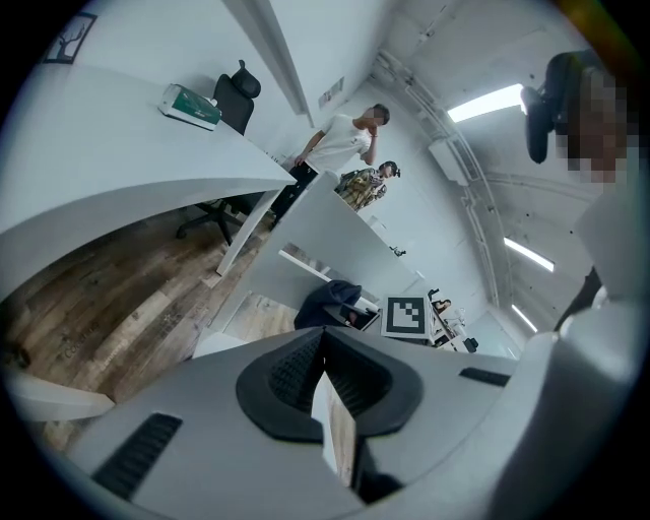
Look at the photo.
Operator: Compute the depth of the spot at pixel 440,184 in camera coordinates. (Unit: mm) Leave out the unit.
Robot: 2660
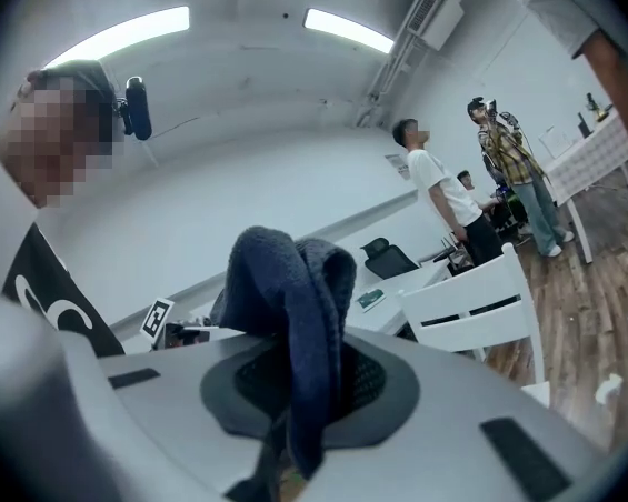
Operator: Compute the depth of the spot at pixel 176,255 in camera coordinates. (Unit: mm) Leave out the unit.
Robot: 1246
